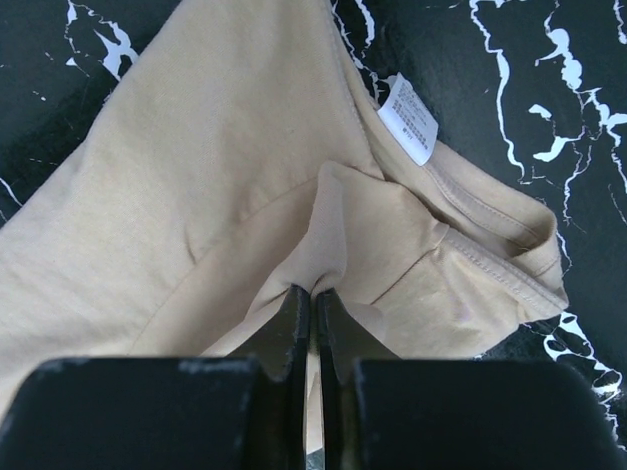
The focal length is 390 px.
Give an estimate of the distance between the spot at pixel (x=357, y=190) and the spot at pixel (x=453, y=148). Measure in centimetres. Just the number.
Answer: 5.1
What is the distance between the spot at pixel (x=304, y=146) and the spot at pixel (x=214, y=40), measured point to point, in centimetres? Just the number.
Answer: 5.8
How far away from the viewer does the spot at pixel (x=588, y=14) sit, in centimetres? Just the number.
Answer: 16.4
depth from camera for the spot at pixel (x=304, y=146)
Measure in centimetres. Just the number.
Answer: 18.3
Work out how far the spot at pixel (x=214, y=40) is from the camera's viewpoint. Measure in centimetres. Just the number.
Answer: 16.2
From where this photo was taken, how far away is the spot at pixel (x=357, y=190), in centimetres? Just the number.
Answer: 18.4
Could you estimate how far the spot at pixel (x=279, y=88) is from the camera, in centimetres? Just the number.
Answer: 17.3
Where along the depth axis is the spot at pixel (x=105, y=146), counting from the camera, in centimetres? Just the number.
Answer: 17.7
